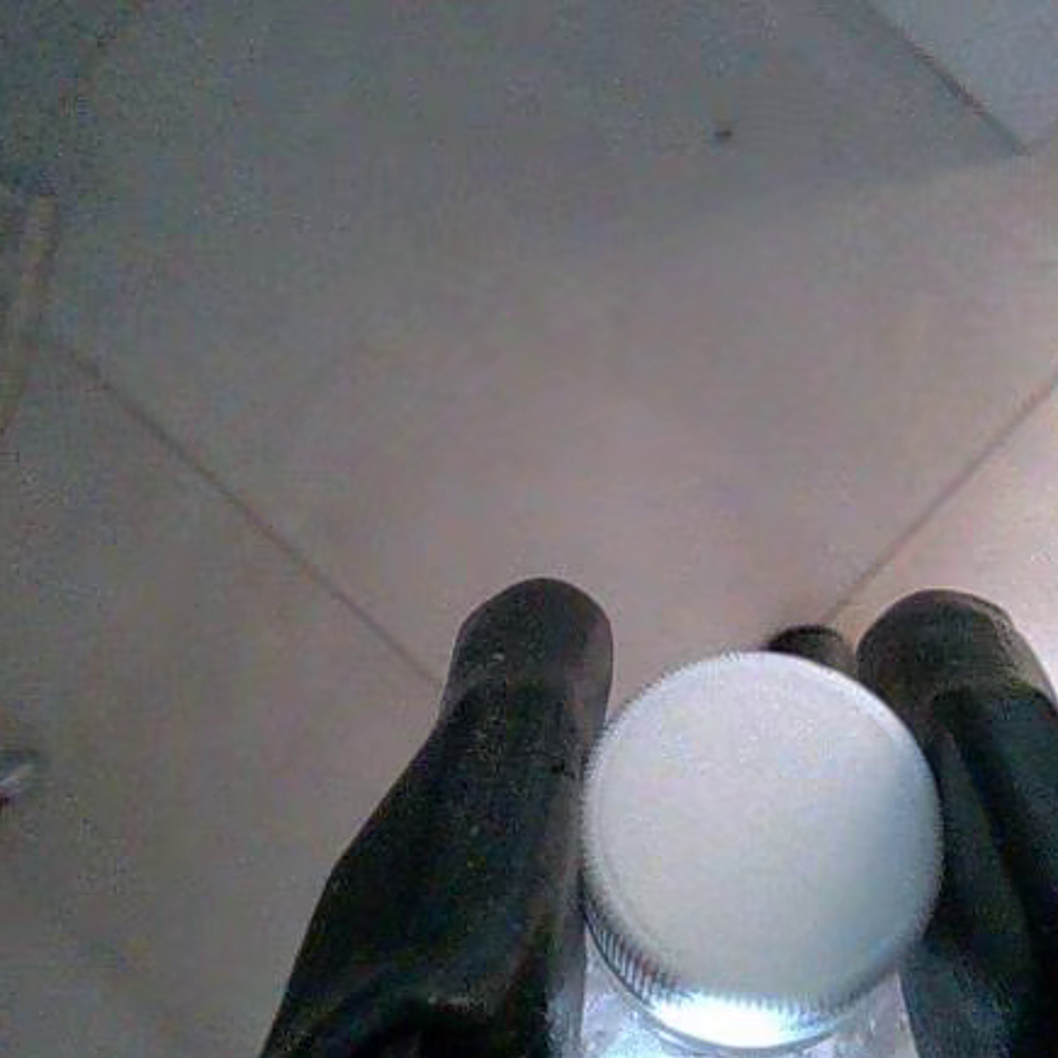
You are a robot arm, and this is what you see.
**Tell me the width of the white ribbed cap in the real world.**
2.8 cm

